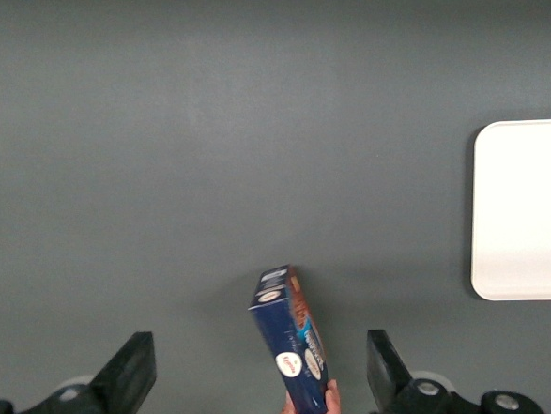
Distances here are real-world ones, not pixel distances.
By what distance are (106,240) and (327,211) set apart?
33.5cm

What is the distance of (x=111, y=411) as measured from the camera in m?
0.115

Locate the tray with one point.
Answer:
(530,209)

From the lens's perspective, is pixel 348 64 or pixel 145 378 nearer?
pixel 145 378

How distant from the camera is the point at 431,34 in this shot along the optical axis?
1.579 feet

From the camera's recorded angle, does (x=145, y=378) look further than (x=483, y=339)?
No

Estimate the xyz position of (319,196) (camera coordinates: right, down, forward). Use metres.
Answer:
(0.064, -0.015, 0.526)

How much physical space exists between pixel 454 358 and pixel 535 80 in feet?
1.390

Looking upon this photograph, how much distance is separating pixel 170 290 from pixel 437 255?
16.13 inches

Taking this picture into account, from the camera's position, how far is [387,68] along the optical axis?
490 mm

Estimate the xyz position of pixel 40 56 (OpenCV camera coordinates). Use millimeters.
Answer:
(-326, -209, 515)

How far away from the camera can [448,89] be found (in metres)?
0.492

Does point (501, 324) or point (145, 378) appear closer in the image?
point (145, 378)

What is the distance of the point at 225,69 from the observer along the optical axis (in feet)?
1.648

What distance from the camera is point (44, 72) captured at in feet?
1.701

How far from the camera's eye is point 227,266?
0.553m

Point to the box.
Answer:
[291, 345]

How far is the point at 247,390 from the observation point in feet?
1.932

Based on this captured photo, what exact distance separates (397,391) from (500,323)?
0.554 m
